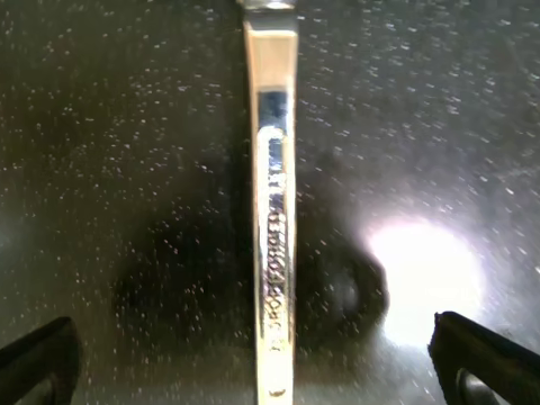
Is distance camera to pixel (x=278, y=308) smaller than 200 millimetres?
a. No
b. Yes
b.
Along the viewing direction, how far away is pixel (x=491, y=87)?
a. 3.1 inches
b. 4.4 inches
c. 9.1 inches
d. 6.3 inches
b.
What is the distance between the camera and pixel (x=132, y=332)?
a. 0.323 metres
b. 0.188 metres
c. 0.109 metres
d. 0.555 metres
c.
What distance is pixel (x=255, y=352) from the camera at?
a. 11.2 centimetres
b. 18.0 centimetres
a.
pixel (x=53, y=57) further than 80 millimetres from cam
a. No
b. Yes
b.
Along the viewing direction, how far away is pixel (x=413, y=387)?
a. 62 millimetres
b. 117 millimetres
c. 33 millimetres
b.
